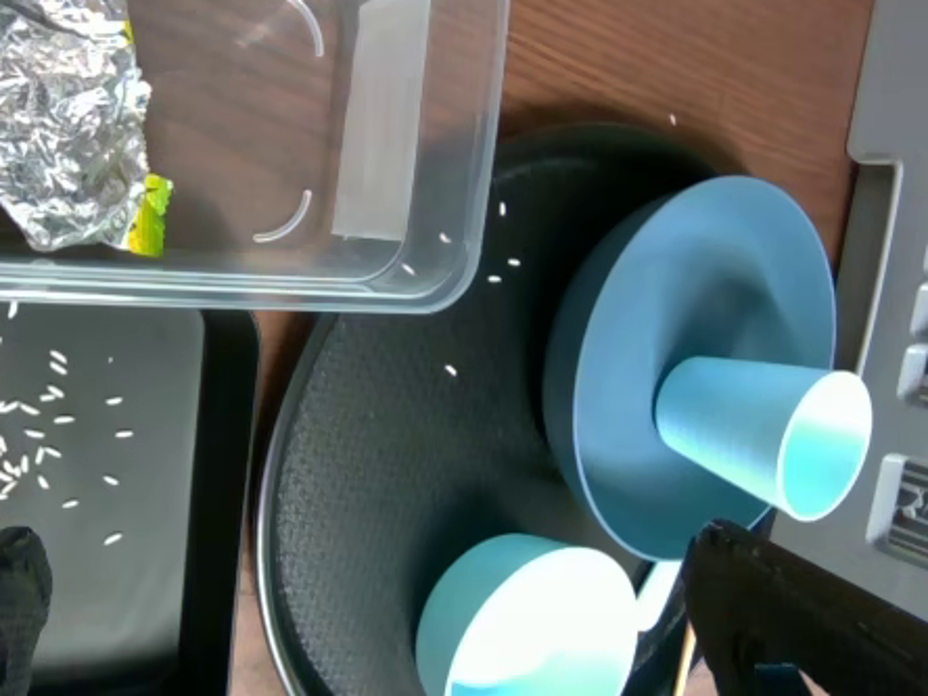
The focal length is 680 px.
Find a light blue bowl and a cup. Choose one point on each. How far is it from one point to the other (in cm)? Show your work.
Light blue bowl: pixel (705, 279), depth ≈ 39.5 cm
Cup: pixel (761, 421), depth ≈ 32.8 cm
Offset across the image ≈ 7.3 cm
Depth offset = 39.5 − 32.8 = 6.7 cm
Distance = √(offset across the image² + depth offset²) = √(7.3² + 6.7²) = 9.9 cm
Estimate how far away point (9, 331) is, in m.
0.24
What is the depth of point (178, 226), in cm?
26.0
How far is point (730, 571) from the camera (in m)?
0.09
